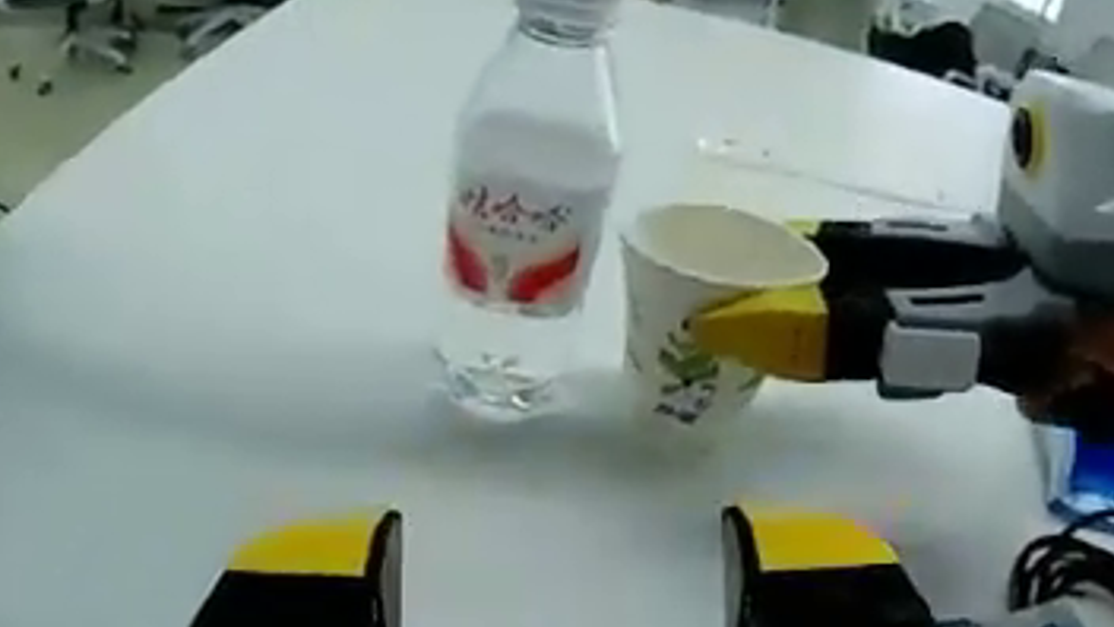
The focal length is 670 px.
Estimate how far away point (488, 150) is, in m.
0.20
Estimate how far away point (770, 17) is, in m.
2.27
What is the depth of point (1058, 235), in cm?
17.1
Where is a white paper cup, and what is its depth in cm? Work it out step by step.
Location: (723, 239)
Opposite edges: (637, 403), (747, 214)
Apparent span = sqrt((747 - 637)^2 + (403 - 214)^2) = 219 px
Actual span: about 8.9 cm
Depth = focal length * actual span / apparent span = 670 * 8.9 / 219 = 27.2 cm
